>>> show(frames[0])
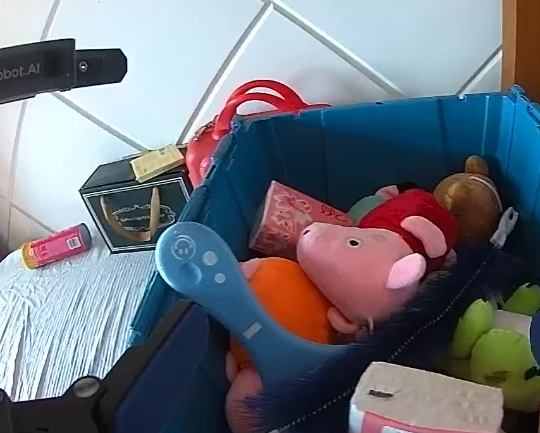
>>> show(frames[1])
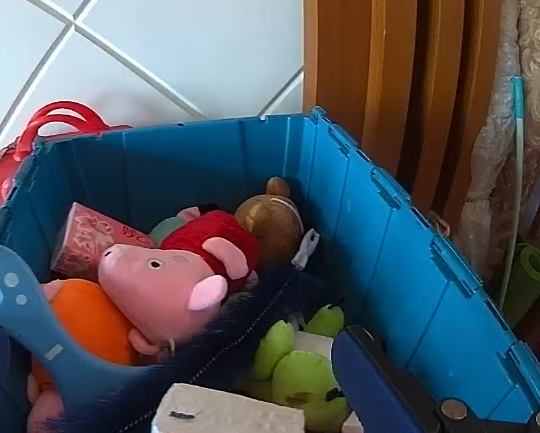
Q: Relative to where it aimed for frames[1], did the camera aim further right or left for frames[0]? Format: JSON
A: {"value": "left"}
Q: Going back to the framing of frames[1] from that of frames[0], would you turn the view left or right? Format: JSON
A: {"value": "right"}
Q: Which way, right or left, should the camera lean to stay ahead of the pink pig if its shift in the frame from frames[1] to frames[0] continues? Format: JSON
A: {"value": "right"}
